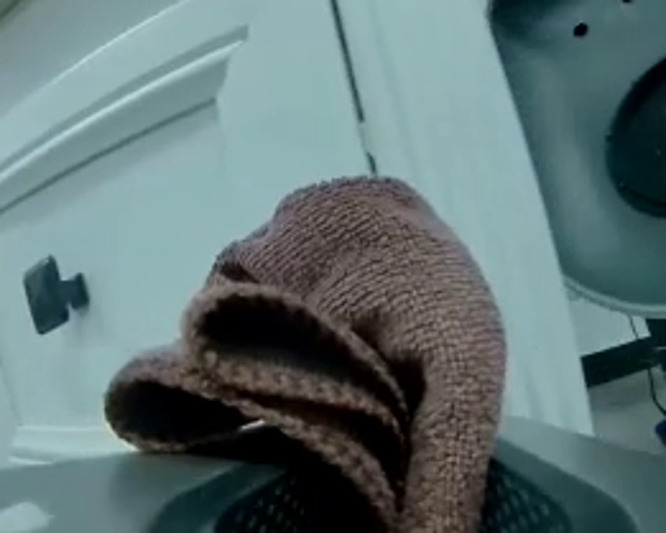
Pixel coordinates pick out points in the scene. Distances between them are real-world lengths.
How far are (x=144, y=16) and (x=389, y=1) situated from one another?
0.397 feet

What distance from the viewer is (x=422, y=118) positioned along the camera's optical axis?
0.390 ft

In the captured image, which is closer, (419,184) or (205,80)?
(419,184)

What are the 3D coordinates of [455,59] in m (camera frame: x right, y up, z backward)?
(0.040, 0.070, -0.114)

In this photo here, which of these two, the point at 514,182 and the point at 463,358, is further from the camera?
the point at 514,182

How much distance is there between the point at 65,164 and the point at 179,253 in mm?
84

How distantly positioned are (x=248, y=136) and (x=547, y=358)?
0.432ft

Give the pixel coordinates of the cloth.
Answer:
[363, 302]

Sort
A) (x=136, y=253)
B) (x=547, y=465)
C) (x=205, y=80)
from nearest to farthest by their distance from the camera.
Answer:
(x=547, y=465), (x=205, y=80), (x=136, y=253)

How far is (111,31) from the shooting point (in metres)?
0.17

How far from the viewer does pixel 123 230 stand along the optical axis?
0.17 metres

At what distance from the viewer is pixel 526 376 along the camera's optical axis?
11.6cm

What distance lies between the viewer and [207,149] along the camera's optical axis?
0.15 metres

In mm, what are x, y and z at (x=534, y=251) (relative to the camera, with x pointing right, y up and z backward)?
(64, 4, -112)

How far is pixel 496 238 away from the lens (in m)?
0.12

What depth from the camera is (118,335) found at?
6.84 inches

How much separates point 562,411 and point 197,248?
0.481 ft

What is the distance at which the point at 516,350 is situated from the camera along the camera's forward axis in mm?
116
